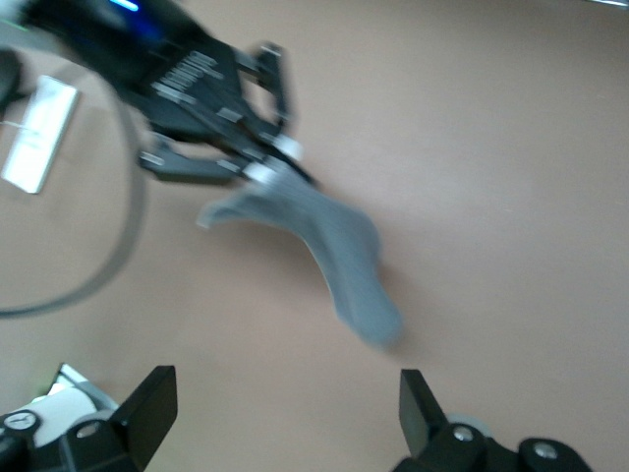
depth to the towel at <334, 250> (mm): 374
lens-to-pixel <494, 80> distance (mm): 552
d(pixel <541, 447>, pixel <117, 360>) (mm): 784
real distance the towel at <334, 250> to pixel <533, 383> (mm): 349
